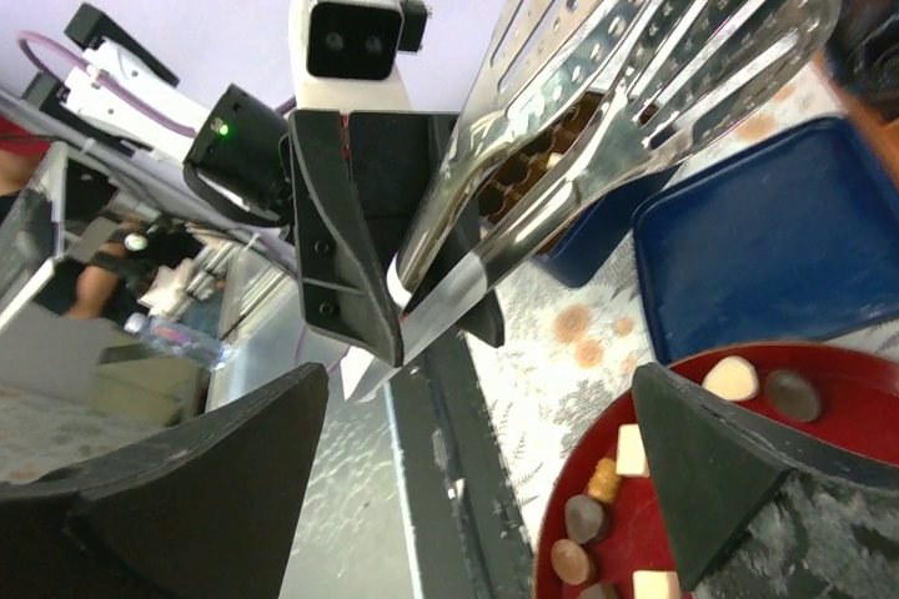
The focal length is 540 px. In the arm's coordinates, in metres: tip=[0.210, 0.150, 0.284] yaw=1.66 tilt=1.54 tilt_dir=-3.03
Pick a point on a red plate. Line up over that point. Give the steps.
Red plate: pixel (895, 412)
Spot straight below the gripper: (780, 554)
Gap right in the picture ≈ 0.086 m
Gap up in the picture ≈ 0.063 m
Picture right, in the arm's axes = (cos(yaw), sin(yaw)) = (cos(1.66), sin(1.66)) = (-0.089, 0.996)
Picture up, in the arm's axes = (-sin(yaw), cos(yaw)) = (-0.996, -0.089)
Move = gap right * picture right + gap up * picture up = 0.086 * (-0.089, 0.996) + 0.063 * (-0.996, -0.089) = (-0.070, 0.080) m
New position = tip + move = (0.210, 0.150) + (-0.070, 0.080) = (0.140, 0.230) m
Length of the move = sqrt((-0.070)^2 + 0.080^2) = 0.106 m
Already lined up (within 0.02 m)? 0.106 >= 0.02, so no
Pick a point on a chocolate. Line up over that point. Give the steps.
Chocolate: pixel (586, 514)
Spot straight below the gripper: (780, 554)
Gap right in the picture ≈ -0.116 m
Gap up in the picture ≈ 0.040 m
Picture right, in the arm's axes = (cos(yaw), sin(yaw)) = (cos(1.66), sin(1.66)) = (-0.089, 0.996)
Picture up, in the arm's axes = (-sin(yaw), cos(yaw)) = (-0.996, -0.089)
Move = gap right * picture right + gap up * picture up = -0.116 * (-0.089, 0.996) + 0.040 * (-0.996, -0.089) = (-0.030, -0.119) m
New position = tip + move = (0.210, 0.150) + (-0.030, -0.119) = (0.180, 0.031) m
Length of the move = sqrt((-0.030)^2 + (-0.119)^2) = 0.123 m
Already lined up (within 0.02 m)? 0.123 >= 0.02, so no
